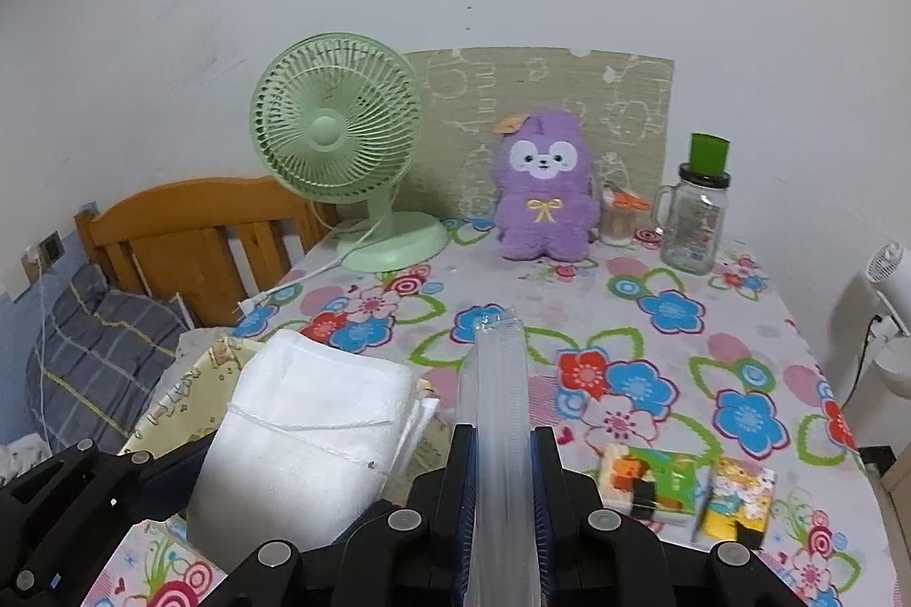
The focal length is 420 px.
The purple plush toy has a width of 13.3 centimetres.
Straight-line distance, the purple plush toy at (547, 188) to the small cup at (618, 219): 12.1 centimetres.
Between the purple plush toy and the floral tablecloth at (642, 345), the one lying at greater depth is the purple plush toy.
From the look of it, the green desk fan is 40.7 centimetres from the camera.
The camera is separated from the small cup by 57.2 centimetres.
